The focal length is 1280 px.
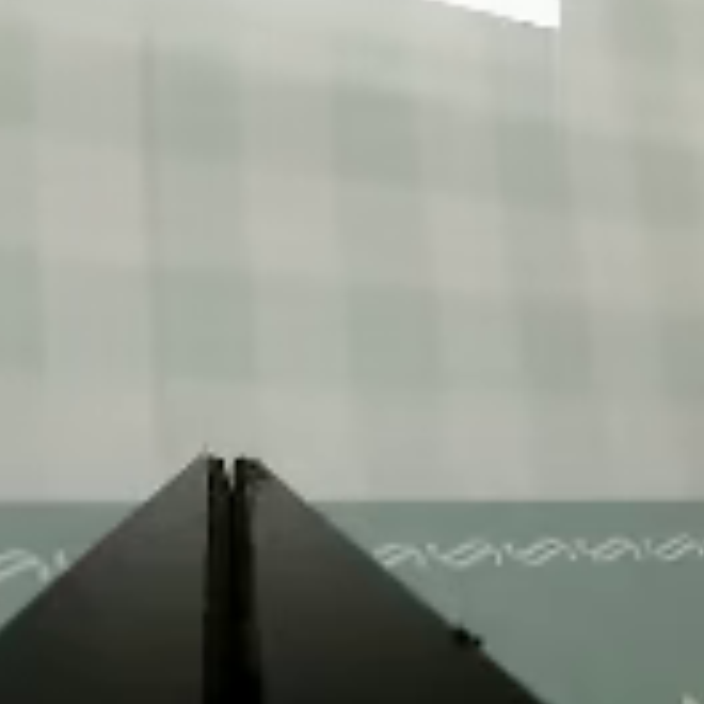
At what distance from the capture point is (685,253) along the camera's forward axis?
566 mm

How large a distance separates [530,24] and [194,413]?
24.5 centimetres

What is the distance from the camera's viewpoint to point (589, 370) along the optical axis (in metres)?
0.517

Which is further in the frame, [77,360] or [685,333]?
[685,333]

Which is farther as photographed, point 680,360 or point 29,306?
point 680,360

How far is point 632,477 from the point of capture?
0.515 meters

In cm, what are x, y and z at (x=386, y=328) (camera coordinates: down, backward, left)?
(-0.9, -46.7, -1.2)

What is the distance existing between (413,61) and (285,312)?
0.420 ft

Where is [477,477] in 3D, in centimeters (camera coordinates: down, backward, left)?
(4.6, -47.3, -4.5)

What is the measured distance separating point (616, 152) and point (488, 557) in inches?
7.71

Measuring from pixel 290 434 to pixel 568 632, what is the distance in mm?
131

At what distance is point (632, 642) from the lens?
493 mm

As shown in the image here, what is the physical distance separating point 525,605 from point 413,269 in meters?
0.129

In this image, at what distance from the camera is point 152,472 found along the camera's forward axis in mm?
402

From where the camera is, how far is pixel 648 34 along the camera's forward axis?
0.592m

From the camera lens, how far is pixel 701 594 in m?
0.519

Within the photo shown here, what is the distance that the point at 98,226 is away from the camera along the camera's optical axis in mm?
412

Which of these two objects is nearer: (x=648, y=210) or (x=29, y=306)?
(x=29, y=306)

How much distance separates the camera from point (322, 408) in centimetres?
44.3

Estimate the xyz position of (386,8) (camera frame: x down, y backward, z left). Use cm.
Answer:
(-13.6, -50.6, -1.4)

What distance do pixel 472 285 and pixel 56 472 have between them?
0.185m
